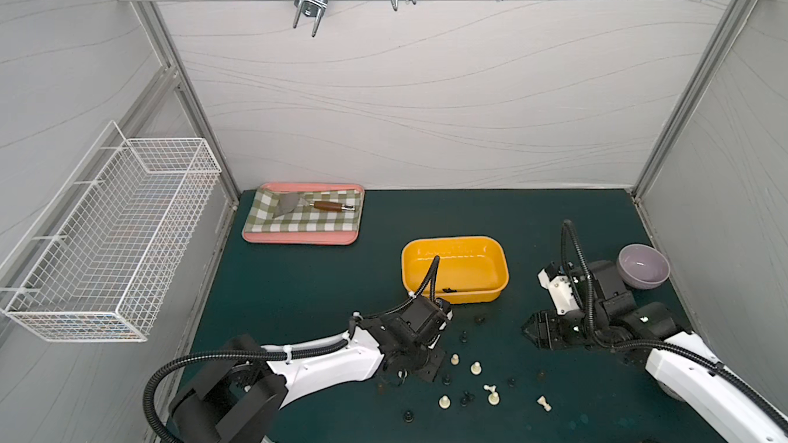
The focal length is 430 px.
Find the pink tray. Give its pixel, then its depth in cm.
(280, 237), 112.9 cm
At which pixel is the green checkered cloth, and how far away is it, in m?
(304, 216), 1.173 m
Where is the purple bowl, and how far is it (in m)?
(639, 266), 1.049 m
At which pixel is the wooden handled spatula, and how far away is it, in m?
(287, 201), 1.207 m
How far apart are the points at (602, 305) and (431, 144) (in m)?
0.68
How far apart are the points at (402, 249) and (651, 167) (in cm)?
73.2
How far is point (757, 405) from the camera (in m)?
0.46
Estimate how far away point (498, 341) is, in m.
0.95
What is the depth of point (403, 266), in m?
1.00
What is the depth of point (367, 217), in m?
1.17
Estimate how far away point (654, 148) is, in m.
1.16
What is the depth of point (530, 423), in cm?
84.0
